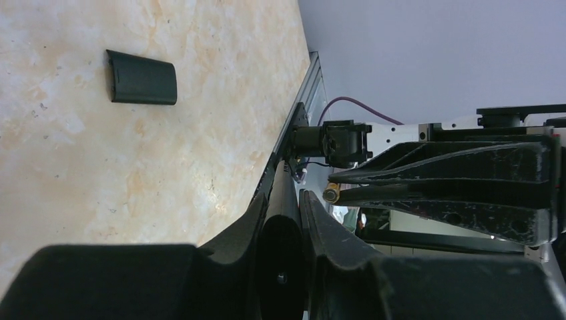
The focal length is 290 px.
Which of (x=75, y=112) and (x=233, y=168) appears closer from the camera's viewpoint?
(x=75, y=112)

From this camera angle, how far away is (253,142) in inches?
17.59

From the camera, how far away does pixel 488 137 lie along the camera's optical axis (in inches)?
7.64

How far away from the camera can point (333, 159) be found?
0.526 meters

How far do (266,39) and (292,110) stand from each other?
16.3cm

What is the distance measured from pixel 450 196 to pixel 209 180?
0.833ft

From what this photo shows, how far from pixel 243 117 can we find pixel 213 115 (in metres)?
0.073

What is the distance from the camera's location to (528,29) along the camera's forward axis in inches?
24.11

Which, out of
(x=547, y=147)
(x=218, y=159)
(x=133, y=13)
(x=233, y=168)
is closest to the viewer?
(x=547, y=147)

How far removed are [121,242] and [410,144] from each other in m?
0.246

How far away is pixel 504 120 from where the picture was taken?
0.450 metres

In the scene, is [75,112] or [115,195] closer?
[75,112]

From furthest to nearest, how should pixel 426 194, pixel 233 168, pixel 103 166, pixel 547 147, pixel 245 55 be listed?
1. pixel 245 55
2. pixel 233 168
3. pixel 103 166
4. pixel 426 194
5. pixel 547 147

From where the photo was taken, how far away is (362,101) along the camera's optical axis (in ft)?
2.778

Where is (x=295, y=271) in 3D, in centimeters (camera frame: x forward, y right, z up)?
(9.3, 0.2, -3.6)

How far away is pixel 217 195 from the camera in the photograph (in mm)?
358

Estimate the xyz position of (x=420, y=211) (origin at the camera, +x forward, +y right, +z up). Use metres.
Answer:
(0.187, 0.086, -0.034)

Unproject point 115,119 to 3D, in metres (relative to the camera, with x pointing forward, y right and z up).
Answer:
(0.226, -0.136, 0.032)

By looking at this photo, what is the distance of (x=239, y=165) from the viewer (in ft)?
1.334

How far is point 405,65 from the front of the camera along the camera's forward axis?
73.4 cm

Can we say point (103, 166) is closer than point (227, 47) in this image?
Yes

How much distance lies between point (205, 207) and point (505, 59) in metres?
0.748

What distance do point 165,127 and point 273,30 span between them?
323 millimetres
